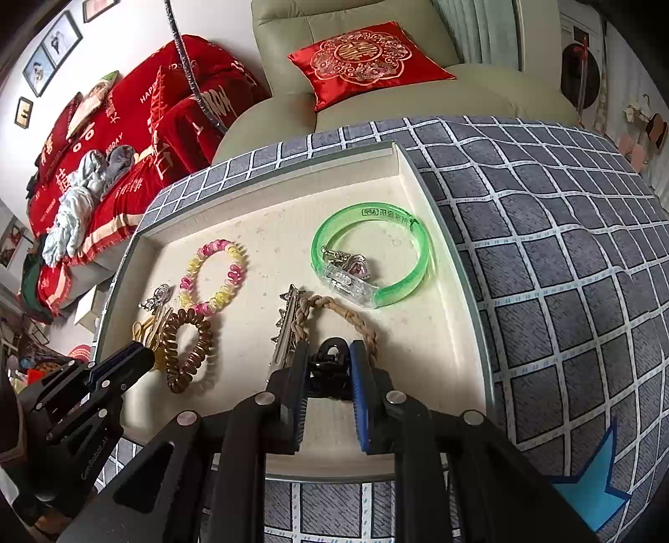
Input: From the camera's point of view, is point [272, 341] or point [182, 214] farther away?
Output: point [182, 214]
Input: Guess how far point [343, 265] is from the lens.
Output: about 153 mm
Input: I'm wondering how far point [532, 237] is from point [272, 341].
Output: about 193 mm
